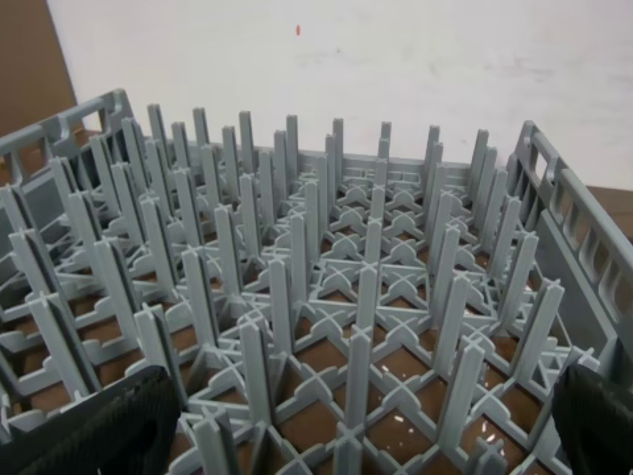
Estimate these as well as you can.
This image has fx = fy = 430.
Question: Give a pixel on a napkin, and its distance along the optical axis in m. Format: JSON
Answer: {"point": null, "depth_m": null}

Question: What's the z-distance of pixel (307,82) from the camera? (Unit: m) Format: JSON
Answer: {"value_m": 0.57}

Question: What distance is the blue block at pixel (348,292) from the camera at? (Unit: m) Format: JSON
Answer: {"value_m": null}

Question: Give the pixel coordinates of any pegs. Format: JSON
Answer: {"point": [301, 256]}

